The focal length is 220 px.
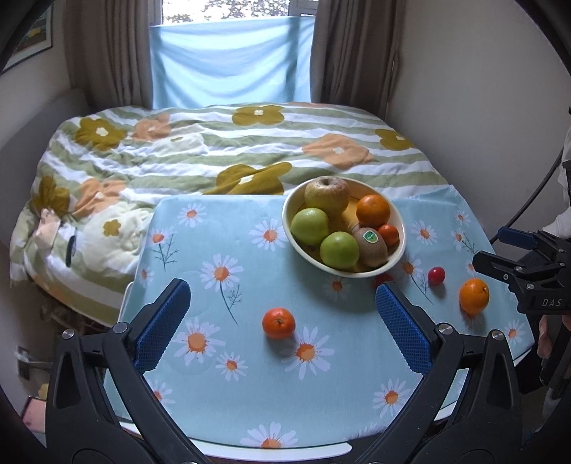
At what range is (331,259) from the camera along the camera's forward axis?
26.7cm

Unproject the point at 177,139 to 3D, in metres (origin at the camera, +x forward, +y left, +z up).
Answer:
(0.874, 0.485, 0.360)

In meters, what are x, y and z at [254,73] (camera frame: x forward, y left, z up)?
(1.254, 0.204, 0.981)

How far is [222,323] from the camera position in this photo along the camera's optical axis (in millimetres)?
244

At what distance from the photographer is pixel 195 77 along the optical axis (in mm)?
1187

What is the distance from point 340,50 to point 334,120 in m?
0.564

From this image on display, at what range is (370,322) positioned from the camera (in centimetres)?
25.1

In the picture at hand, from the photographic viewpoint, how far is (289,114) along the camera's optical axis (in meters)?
1.032

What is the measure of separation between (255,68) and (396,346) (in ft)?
5.201

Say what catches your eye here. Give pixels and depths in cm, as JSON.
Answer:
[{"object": "flowered striped quilt", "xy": [214, 150], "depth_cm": 83.4}, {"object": "table", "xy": [250, 393], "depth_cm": 18.8}, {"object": "cream bowl", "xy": [400, 252], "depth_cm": 28.5}, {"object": "small tangerine", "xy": [278, 323], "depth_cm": 22.4}]

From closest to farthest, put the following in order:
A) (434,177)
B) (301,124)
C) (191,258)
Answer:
1. (191,258)
2. (434,177)
3. (301,124)

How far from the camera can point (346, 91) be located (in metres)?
1.294

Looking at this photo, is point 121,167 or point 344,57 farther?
point 344,57

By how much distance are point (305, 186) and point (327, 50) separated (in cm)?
127.5

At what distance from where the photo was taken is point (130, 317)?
20.7cm

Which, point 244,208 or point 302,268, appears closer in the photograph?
point 302,268

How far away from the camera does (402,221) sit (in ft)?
1.073

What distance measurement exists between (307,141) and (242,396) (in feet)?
2.948
